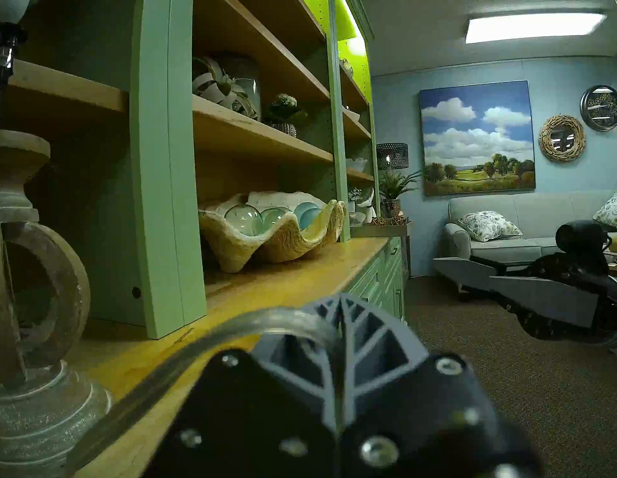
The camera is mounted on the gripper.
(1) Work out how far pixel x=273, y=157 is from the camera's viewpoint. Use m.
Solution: 1.055 m
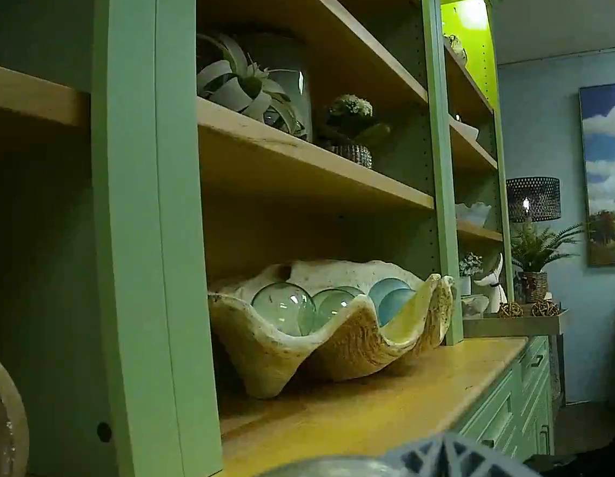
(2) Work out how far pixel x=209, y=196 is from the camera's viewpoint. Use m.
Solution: 0.942 m
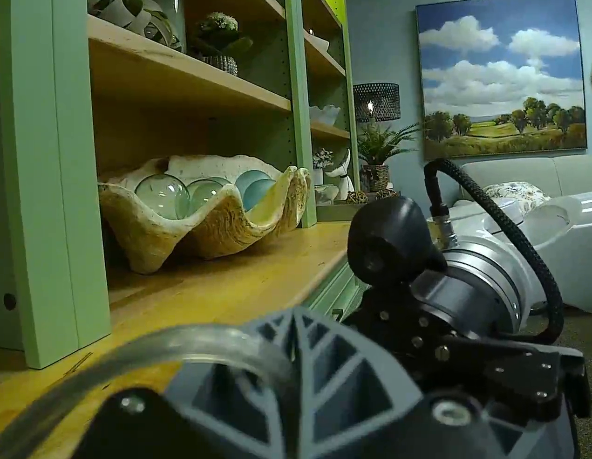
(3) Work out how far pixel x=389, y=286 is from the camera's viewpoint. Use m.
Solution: 0.204 m
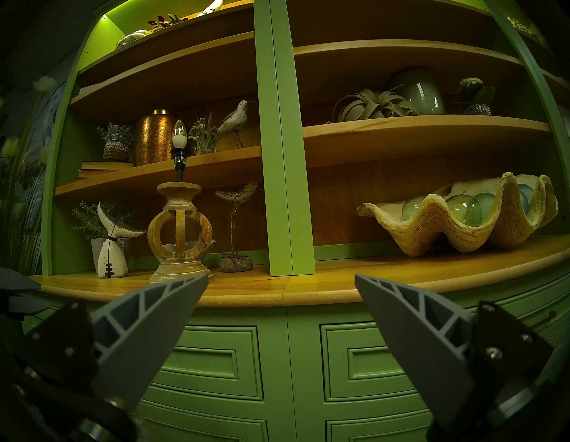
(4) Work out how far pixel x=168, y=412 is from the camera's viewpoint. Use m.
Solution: 0.348 m
